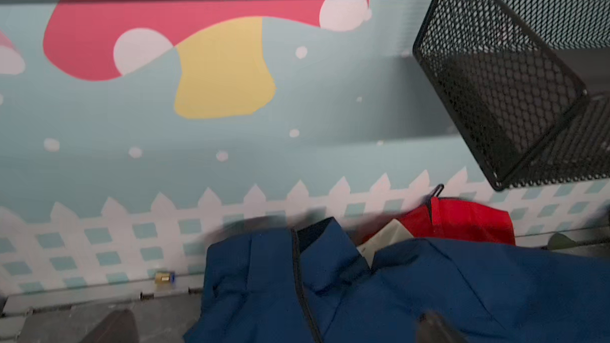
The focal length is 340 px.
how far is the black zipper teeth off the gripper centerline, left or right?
Roughly 28 mm right for the black zipper teeth.
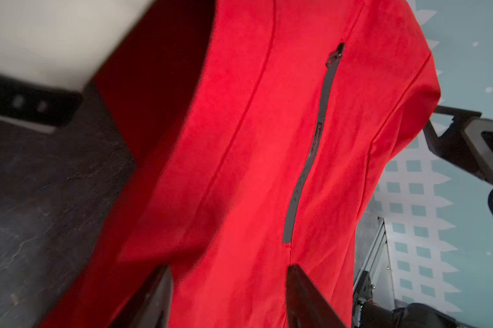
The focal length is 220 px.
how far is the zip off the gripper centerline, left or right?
Roughly 95 mm right for the zip.
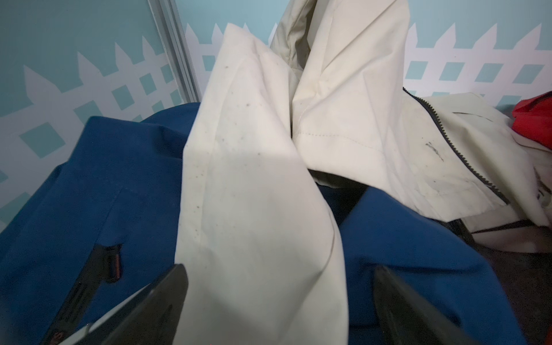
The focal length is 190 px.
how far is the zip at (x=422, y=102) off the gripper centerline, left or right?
Roughly 187 mm right for the zip at (x=422, y=102).
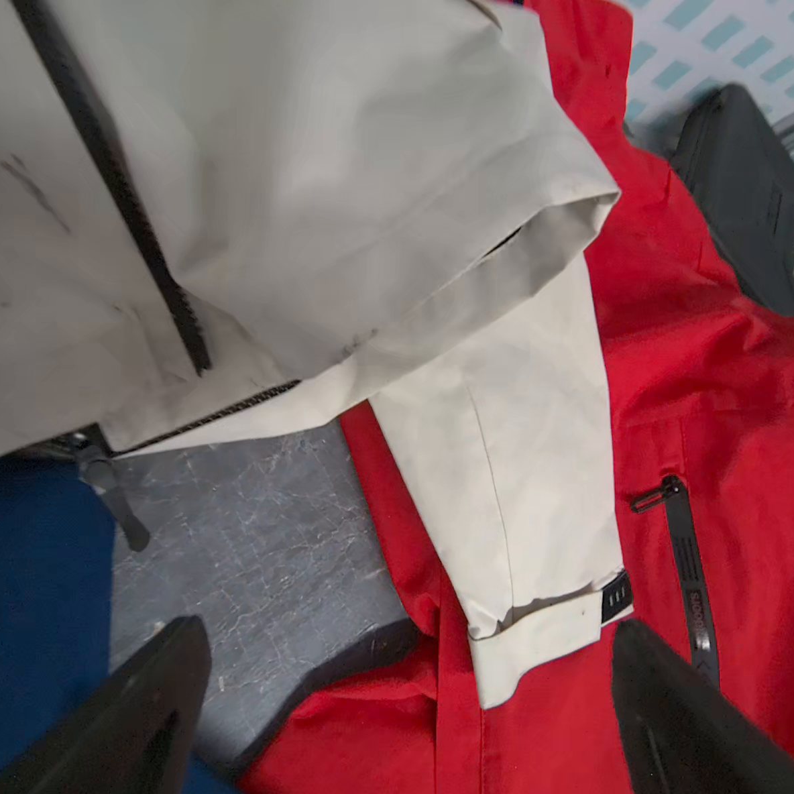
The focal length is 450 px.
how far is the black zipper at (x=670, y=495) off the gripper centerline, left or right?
Roughly 175 mm right for the black zipper at (x=670, y=495).
